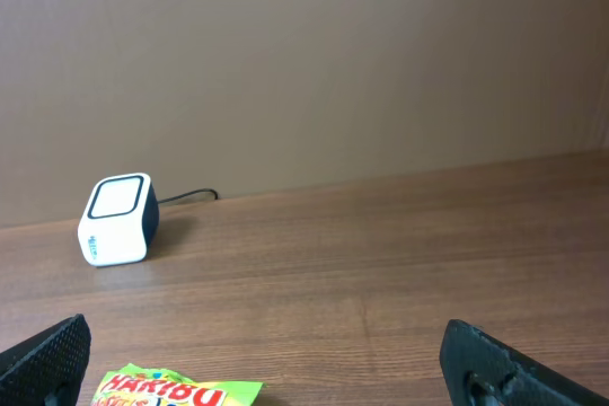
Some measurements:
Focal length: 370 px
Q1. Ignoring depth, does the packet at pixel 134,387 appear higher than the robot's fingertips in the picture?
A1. No.

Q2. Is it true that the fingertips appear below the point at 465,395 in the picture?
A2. No.

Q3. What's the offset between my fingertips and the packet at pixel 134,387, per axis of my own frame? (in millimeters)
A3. 97 mm to the left, 166 mm down, 116 mm forward.

